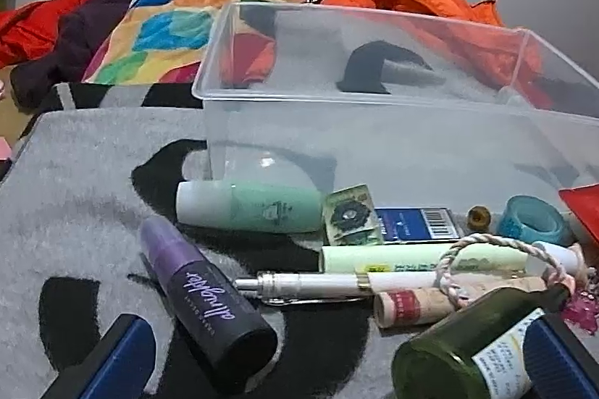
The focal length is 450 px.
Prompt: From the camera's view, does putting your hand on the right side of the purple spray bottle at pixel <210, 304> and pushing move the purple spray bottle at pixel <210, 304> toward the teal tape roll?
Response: no

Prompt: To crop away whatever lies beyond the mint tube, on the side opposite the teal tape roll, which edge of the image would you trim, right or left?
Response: left

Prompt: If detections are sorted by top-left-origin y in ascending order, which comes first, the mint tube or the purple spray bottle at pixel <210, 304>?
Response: the mint tube

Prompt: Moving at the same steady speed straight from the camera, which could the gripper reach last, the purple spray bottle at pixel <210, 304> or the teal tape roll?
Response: the teal tape roll

